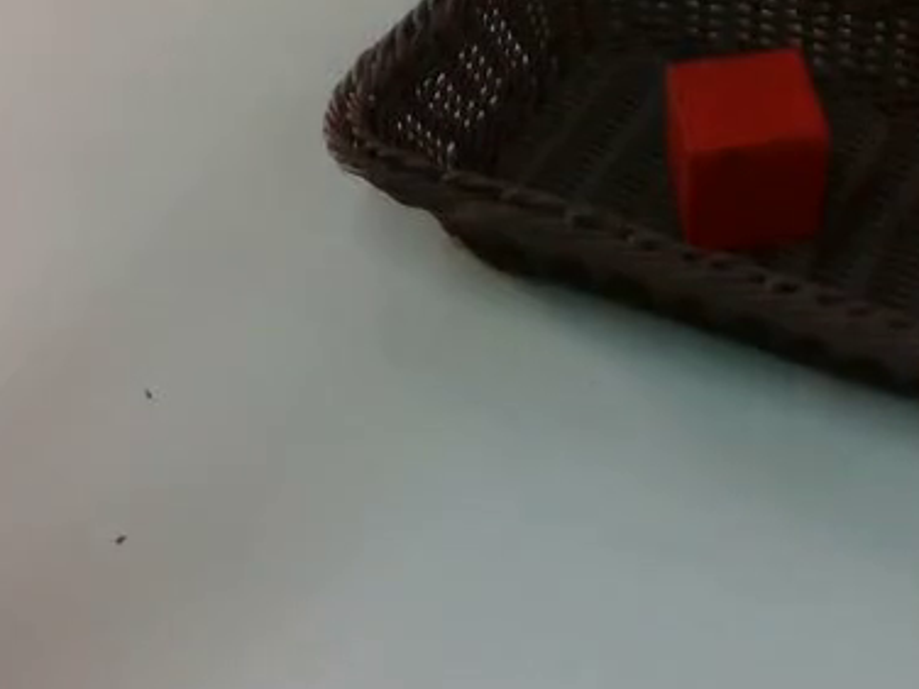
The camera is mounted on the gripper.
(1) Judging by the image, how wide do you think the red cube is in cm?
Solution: 5.5 centimetres
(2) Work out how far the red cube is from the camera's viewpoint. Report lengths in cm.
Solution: 51.1 centimetres
